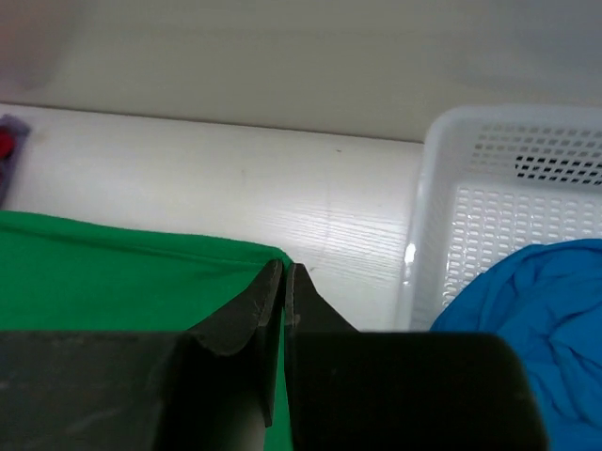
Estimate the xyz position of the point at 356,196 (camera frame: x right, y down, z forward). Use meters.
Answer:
(0.069, -0.043, 0.464)

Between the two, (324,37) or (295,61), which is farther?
(295,61)

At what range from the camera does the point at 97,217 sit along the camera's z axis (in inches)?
21.89

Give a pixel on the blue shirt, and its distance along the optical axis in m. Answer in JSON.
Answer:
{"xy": [527, 301], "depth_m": 0.363}

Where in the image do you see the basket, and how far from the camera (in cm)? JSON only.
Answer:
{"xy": [489, 188], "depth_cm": 42.6}

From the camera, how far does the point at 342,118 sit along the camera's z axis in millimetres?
434

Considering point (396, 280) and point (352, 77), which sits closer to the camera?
point (352, 77)

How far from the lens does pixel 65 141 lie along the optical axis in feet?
1.997

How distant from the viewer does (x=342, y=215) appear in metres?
0.463

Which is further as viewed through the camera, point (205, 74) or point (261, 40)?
point (205, 74)

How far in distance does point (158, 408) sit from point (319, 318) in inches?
2.28

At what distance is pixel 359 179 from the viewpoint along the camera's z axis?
18.43 inches

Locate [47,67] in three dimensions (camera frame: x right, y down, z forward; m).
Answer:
(-0.317, -0.205, 0.454)

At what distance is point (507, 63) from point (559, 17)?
0.163ft

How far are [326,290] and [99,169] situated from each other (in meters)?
0.410

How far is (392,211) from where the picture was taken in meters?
0.449

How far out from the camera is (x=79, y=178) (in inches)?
22.95

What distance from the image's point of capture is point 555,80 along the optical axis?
11.73 inches

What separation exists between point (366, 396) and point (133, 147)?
61.8 centimetres
